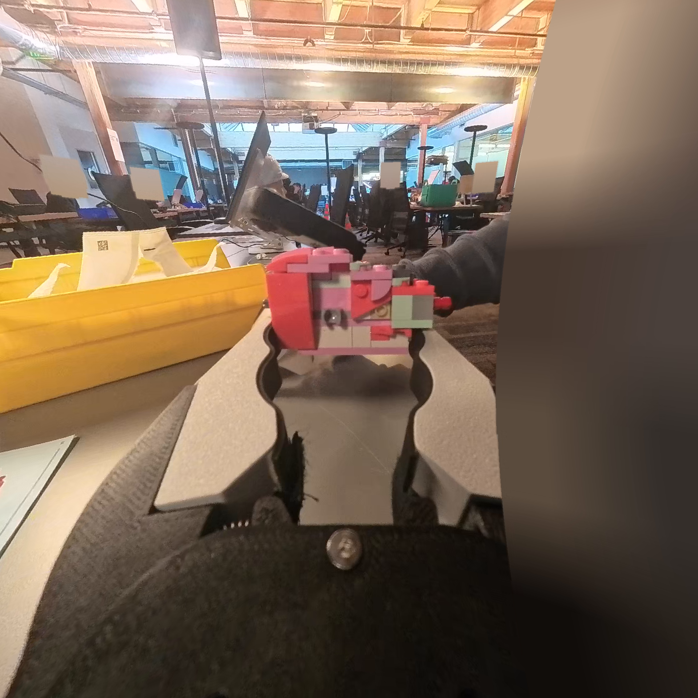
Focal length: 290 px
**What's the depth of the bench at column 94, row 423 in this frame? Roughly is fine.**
256 mm

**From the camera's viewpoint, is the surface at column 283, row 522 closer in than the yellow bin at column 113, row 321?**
yep

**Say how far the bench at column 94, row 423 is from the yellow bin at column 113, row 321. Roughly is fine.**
97 mm

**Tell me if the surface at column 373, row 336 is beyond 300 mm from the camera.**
nope

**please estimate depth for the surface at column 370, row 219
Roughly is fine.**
4648 mm

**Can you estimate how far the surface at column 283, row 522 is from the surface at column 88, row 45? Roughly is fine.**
6625 mm

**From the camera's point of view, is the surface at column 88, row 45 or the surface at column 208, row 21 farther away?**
the surface at column 88, row 45

